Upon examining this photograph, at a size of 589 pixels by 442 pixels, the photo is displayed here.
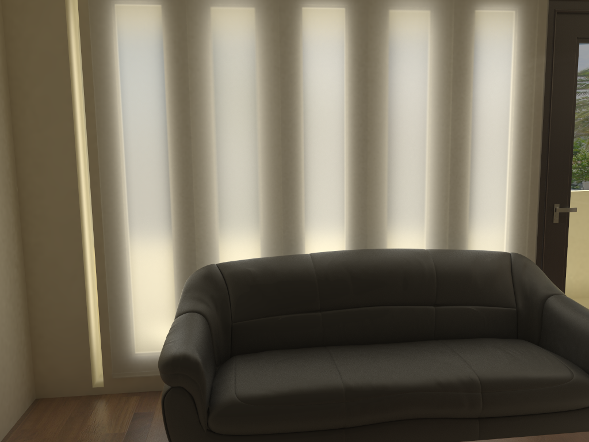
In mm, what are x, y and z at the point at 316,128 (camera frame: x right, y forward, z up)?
(138, 3187, 580)

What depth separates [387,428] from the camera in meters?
2.38

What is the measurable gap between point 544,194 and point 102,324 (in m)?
3.02

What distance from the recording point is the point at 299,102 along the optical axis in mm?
3153

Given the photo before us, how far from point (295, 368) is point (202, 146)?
145 cm

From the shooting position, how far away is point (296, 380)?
7.87 feet

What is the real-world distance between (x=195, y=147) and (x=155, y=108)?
13.0 inches

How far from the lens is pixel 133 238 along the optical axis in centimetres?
315

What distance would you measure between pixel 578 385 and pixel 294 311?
1.46 meters

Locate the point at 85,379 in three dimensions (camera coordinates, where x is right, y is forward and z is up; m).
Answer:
(-1.33, 3.25, -1.01)

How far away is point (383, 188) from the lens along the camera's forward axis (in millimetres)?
3285

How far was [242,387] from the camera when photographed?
2367 mm

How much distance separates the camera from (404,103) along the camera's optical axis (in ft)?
10.6

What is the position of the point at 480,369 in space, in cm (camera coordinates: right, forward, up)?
(91, 249, -72)

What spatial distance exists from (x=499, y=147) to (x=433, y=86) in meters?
0.60

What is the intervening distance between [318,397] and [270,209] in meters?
1.28

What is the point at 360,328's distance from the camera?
2.91 meters

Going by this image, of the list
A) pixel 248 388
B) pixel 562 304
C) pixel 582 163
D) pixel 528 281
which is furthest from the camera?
pixel 582 163

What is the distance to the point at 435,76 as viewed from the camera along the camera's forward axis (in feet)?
10.6

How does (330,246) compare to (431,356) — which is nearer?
(431,356)

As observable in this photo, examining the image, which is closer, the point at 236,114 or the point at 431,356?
the point at 431,356

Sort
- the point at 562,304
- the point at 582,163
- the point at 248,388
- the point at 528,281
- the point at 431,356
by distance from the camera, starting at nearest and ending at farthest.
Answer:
the point at 248,388, the point at 431,356, the point at 562,304, the point at 528,281, the point at 582,163
